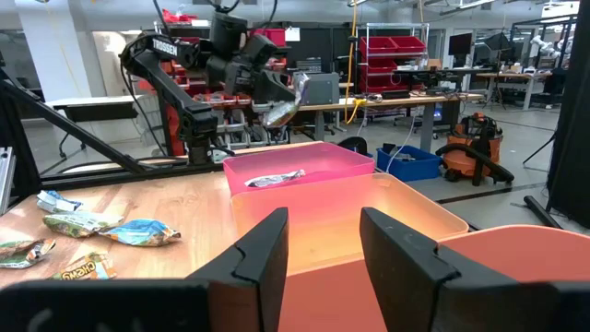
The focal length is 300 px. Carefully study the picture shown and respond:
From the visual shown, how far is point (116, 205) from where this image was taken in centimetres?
58.2

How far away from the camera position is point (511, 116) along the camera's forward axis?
16.212 ft

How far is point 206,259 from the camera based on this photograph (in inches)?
15.87

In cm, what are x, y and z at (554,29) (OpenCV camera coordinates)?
(405.7, -217.4, 467.6)

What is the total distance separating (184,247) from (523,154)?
12.857ft

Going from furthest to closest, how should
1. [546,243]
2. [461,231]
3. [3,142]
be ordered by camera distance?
1. [3,142]
2. [461,231]
3. [546,243]

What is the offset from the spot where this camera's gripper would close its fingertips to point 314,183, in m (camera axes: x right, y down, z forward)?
(0.018, 0.008, 0.363)

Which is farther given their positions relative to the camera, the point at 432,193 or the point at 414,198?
the point at 432,193

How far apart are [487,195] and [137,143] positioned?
11.416ft

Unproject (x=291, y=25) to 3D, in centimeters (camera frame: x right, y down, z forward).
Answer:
(-7.0, -198.8, 418.4)

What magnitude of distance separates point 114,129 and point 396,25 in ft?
13.10

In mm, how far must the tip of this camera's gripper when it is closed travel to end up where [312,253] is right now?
314

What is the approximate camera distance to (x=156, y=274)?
0.38 metres

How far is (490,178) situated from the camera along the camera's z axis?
266.1 centimetres

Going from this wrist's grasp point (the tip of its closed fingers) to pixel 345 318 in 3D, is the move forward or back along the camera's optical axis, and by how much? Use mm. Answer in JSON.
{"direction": "forward", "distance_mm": 96}

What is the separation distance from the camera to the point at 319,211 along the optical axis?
486 millimetres

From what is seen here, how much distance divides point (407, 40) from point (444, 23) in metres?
1.86

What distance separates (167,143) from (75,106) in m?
1.28

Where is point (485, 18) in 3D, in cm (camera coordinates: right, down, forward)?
(309.0, -242.9, 485.8)

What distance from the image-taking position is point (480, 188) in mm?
2497

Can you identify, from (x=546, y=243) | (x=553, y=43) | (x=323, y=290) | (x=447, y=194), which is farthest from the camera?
(x=553, y=43)

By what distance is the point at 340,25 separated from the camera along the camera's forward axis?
172.46 inches

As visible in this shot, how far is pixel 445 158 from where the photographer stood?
2.75 metres

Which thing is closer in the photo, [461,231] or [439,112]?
[461,231]

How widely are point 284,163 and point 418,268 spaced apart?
2.001 ft

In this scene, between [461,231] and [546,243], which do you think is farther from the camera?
[461,231]

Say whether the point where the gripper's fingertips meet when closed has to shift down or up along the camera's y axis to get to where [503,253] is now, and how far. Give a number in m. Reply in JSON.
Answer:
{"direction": "down", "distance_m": 0.046}
